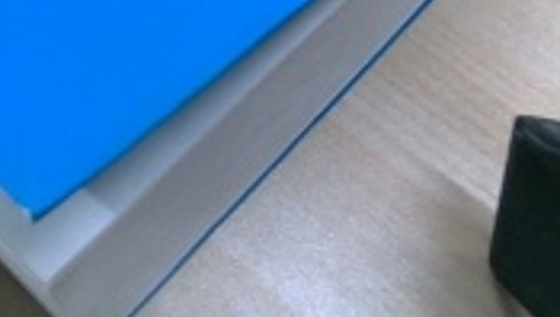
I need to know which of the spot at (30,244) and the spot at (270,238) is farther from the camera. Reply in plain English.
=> The spot at (270,238) is the farther one.
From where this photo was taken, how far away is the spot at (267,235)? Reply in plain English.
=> It's about 105 mm away.
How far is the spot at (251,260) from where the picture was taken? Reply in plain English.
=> Depth: 103 mm.
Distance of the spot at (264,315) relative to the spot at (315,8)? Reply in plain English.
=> Approximately 45 mm.
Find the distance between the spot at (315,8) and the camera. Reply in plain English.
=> The depth is 79 mm.
